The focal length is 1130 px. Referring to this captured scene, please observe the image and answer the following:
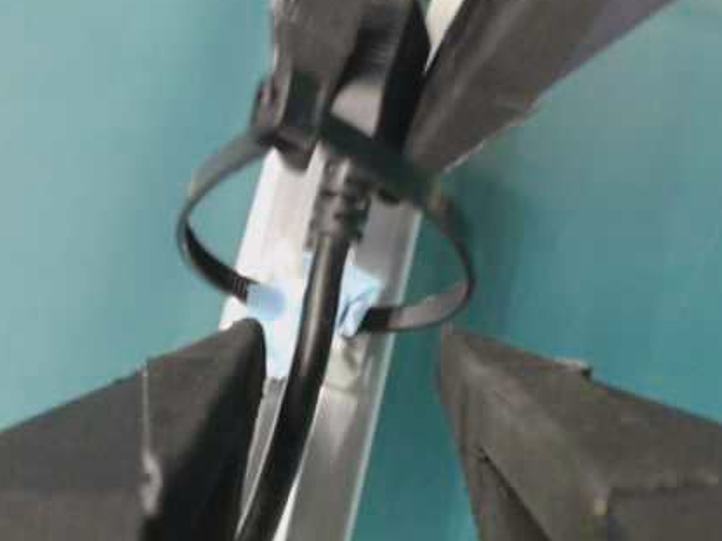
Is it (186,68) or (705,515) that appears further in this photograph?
(186,68)

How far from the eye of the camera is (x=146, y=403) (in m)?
0.104

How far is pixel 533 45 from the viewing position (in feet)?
0.393

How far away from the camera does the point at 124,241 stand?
21.9 cm

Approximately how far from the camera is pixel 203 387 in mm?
110

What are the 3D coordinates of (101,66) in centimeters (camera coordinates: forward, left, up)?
(23.2, 5.3, 4.2)

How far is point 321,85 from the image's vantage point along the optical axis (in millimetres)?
123

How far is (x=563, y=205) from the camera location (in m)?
0.239

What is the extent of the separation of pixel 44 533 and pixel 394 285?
12.3 cm

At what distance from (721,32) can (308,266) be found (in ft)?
0.428

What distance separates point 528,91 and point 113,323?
0.113m

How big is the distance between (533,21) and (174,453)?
59mm

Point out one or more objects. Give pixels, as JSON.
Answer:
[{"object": "wire", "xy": [321, 285]}]

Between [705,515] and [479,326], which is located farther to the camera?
[479,326]

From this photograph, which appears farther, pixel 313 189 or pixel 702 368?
pixel 702 368

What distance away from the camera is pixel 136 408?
0.101 meters

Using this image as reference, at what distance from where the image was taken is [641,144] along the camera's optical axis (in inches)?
9.76

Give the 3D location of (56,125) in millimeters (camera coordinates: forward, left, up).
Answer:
(226, 61, 29)
